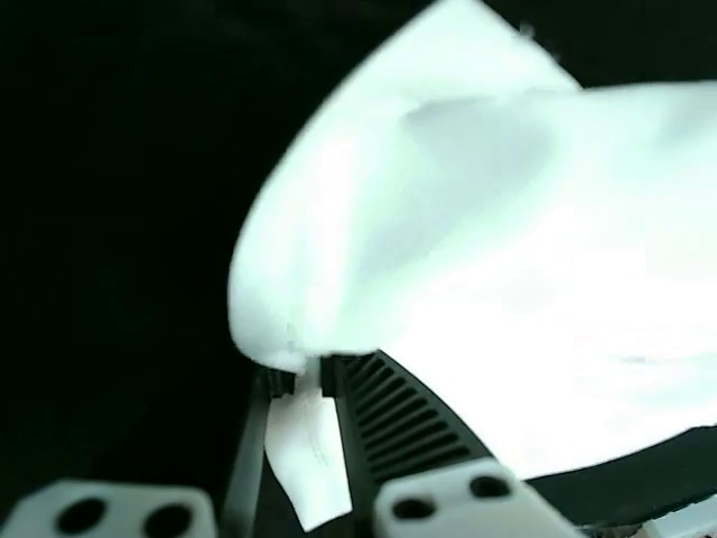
Q: Which of these is closer to the viewer: point 180,342 or point 42,454?
A: point 180,342
Q: Which of these is closer to the viewer: point 454,452 or point 146,381?
A: point 454,452
Q: Using depth, how far is point 123,341 from point 146,381?
A: 0.7 inches
Q: Depth estimate for point 134,345, please.
A: 5.5 inches
